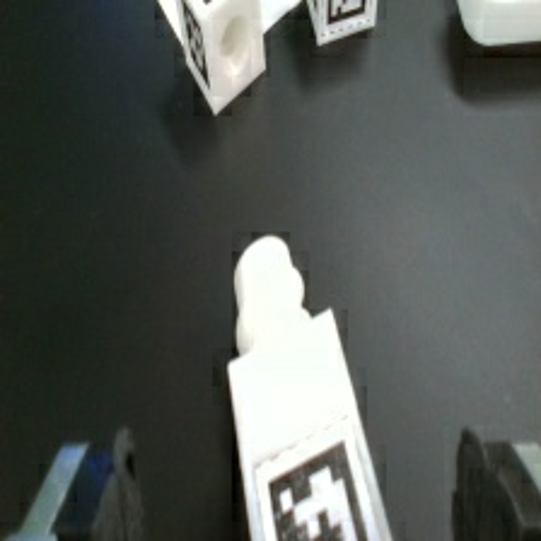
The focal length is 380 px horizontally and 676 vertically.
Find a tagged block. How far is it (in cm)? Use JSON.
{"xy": [223, 47], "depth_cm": 17.5}
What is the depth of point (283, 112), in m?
0.179
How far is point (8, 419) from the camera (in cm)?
13.8
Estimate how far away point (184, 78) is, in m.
0.196
